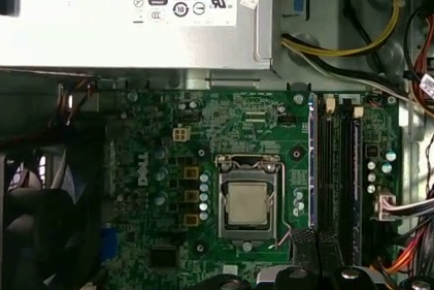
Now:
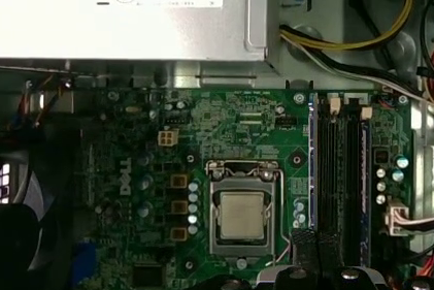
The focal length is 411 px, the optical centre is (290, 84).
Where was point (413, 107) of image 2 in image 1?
[401, 107]
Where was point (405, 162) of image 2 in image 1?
[393, 156]
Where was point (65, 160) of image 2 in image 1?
[94, 153]
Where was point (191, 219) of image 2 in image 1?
[202, 206]
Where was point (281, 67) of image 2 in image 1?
[283, 71]
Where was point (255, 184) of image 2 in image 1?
[259, 175]
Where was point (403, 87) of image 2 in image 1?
[391, 89]
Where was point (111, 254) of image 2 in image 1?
[131, 238]
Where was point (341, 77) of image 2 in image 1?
[336, 80]
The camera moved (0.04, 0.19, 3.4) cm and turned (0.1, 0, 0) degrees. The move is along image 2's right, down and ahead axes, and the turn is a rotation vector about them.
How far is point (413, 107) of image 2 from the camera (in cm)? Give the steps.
Match in image 1: (401, 107)
Lens distortion: small
Without the rotation = (401, 107) rotated by (-0.1, 0, 0) degrees = (401, 108)
Parallax in x = 401 - 413 = -12 px
Pixels from centre = 401 - 290 = 111 px
Depth = (focal length * move right - pixels from centre * move ahead) / parallax = (411 * 0.04 - 111 * 3.4) / (-12) = (16.44 - 377.4) / (-12) = -360.96 / (-12) = 30.1 cm
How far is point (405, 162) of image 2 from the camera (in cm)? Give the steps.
Match in image 1: (393, 156)
Lens distortion: small
Without the rotation = (393, 156) rotated by (-0.1, 0, 0) degrees = (393, 157)
Parallax in x = 393 - 405 = -12 px
Pixels from centre = 393 - 290 = 103 px
Depth = (focal length * move right - pixels from centre * move ahead) / parallax = (411 * 0.04 - 103 * 3.4) / (-12) = (16.44 - 350.2) / (-12) = -333.76 / (-12) = 27.8 cm
